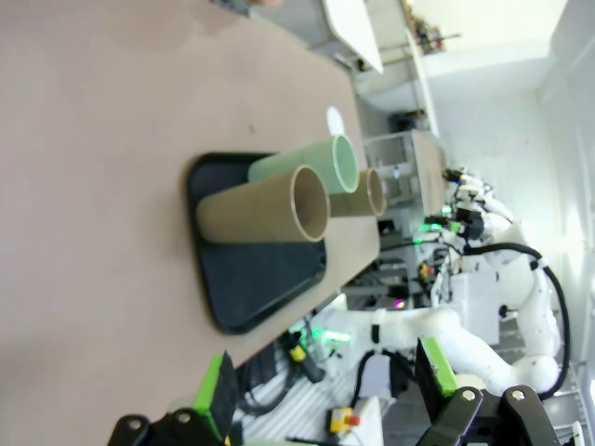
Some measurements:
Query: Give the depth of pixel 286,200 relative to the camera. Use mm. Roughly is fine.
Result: About 346 mm
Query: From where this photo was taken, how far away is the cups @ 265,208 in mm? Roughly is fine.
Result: About 363 mm
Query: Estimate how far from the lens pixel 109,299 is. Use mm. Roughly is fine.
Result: About 315 mm
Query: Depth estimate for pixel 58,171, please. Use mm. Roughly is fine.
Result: About 274 mm
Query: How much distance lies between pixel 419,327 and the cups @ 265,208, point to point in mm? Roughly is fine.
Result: About 652 mm
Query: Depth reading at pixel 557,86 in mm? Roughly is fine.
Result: About 3097 mm
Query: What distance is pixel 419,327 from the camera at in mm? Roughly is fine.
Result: About 832 mm
